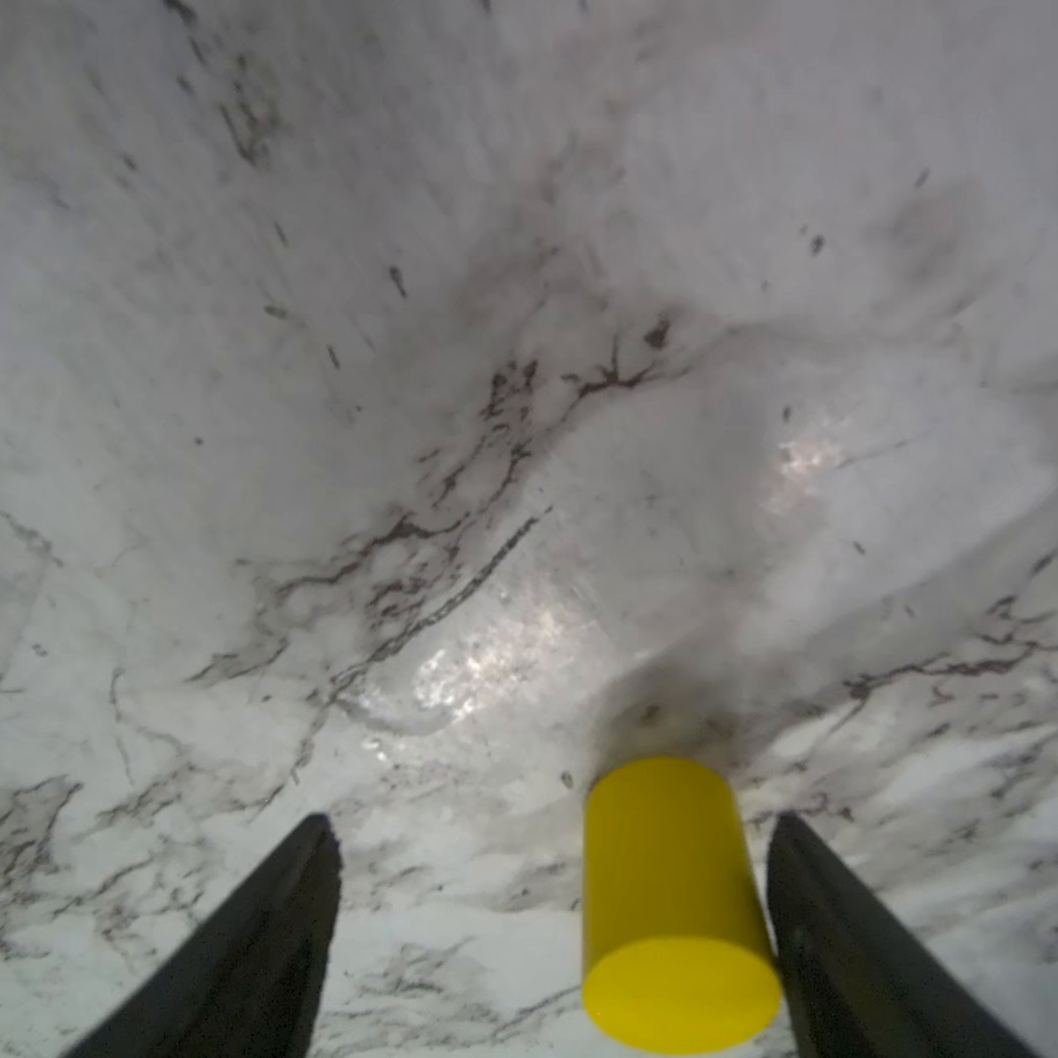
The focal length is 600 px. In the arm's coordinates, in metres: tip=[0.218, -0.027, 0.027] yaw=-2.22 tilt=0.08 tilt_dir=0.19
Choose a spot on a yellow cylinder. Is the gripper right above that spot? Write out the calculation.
Yellow cylinder: at (679, 987)
Where the gripper would land: (557, 759)
Gap right in the image ≈ 0.018 m
Gap up in the image ≈ -0.011 m
Image right, in the arm's axes = (cos(yaw), sin(yaw)) = (cos(-2.22), sin(-2.22)) = (-0.605, -0.797)
Image up, in the arm's axes = (-sin(yaw), cos(yaw)) = (0.797, -0.605)
Move = gap right × image right + gap up × image up = 0.018 × (-0.605, -0.797) + (-0.011) × (0.797, -0.605) = (-0.020, -0.008) m
Goal = tip + move = (0.218, -0.027) + (-0.020, -0.008) = (0.198, -0.035) m
Length of the move = √((-0.020)² + (-0.008)²) = 0.022 m
Lined up (within 0.02 m)? 0.022 ≥ 0.02, so no
